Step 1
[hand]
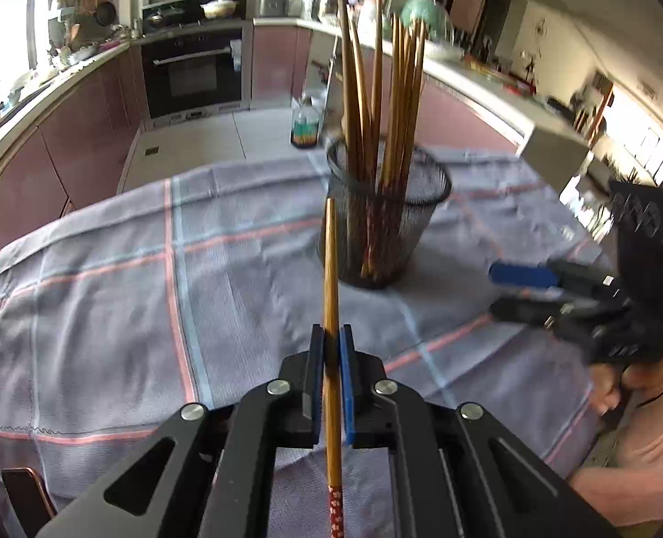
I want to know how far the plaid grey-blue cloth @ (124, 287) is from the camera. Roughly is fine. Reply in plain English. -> The depth is 19 cm.
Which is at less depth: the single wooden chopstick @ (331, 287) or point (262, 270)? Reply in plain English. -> The single wooden chopstick @ (331, 287) is closest.
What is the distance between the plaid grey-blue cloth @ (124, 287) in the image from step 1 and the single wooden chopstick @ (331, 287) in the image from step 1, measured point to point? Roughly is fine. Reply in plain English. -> approx 19 cm
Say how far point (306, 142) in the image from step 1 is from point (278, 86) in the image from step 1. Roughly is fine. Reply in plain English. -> Roughly 78 cm in a straight line.
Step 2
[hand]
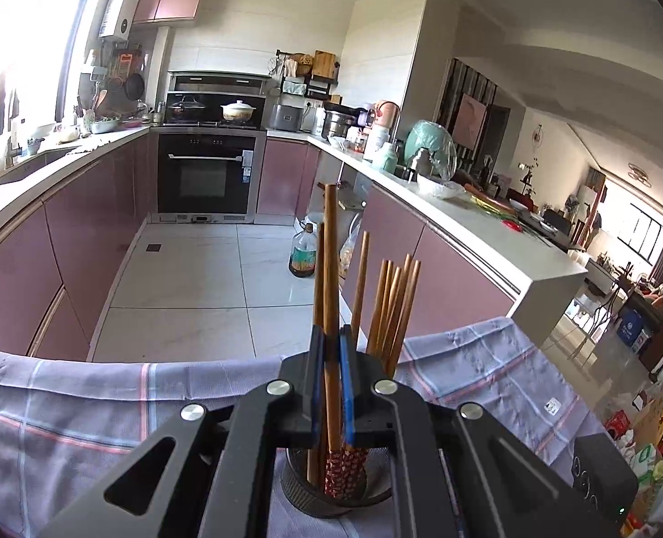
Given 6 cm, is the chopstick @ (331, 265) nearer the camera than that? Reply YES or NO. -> NO
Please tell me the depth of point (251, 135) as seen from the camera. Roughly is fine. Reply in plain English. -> Roughly 185 cm from the viewpoint.
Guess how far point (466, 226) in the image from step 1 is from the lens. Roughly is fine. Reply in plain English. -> Around 30 cm.
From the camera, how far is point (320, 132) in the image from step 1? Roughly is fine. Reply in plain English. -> Its depth is about 166 cm.
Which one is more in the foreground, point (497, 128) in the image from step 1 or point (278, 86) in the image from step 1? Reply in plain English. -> Point (497, 128) in the image from step 1.
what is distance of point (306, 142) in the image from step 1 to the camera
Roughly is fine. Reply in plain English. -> Roughly 162 cm.
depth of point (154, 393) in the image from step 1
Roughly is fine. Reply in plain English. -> Maybe 15 cm.
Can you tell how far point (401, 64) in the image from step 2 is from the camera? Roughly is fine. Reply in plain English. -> Roughly 135 cm.
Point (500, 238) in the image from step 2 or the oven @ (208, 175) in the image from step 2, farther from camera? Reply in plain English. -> The oven @ (208, 175) in the image from step 2 is the more distant one.
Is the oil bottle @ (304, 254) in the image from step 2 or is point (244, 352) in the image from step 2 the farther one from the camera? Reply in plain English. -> It would be the oil bottle @ (304, 254) in the image from step 2.
